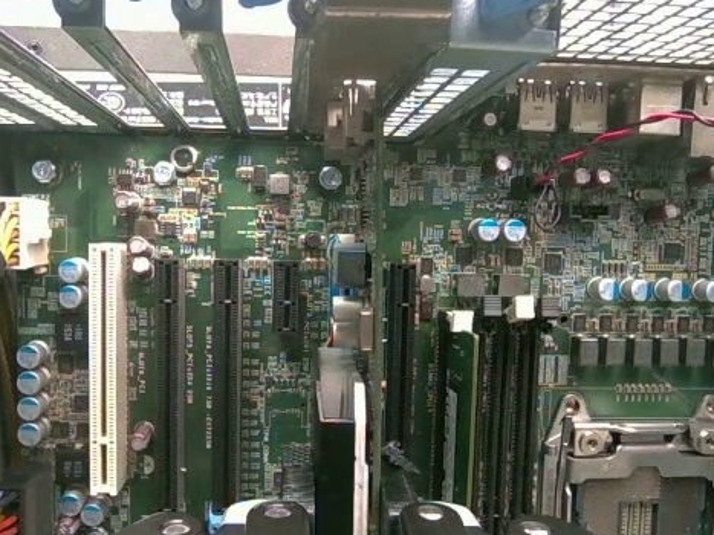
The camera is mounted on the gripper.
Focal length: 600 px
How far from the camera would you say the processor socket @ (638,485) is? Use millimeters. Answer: About 233 millimeters.
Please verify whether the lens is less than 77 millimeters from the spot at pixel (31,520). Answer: No.
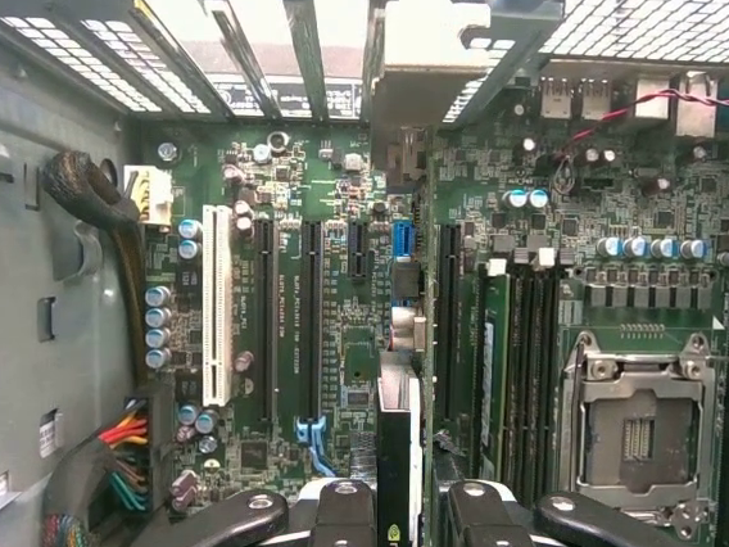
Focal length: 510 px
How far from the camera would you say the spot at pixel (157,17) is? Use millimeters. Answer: About 133 millimeters.
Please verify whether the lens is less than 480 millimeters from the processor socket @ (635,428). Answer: Yes.
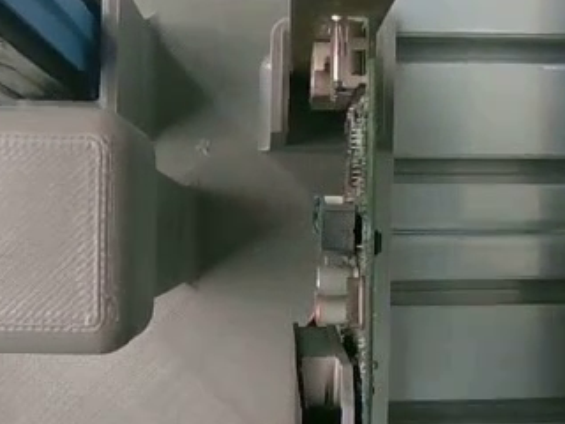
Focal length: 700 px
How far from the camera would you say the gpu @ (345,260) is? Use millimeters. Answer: About 150 millimeters.
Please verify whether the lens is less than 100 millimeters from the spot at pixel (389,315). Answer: No.
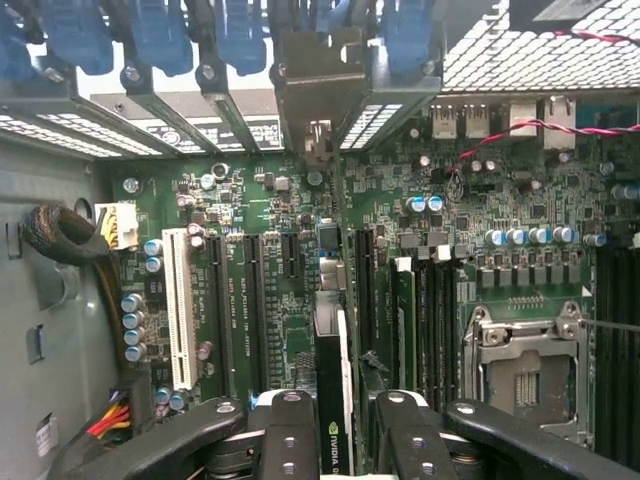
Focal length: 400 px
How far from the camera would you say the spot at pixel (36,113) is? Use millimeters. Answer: About 117 millimeters.
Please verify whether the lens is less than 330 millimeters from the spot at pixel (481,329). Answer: Yes.
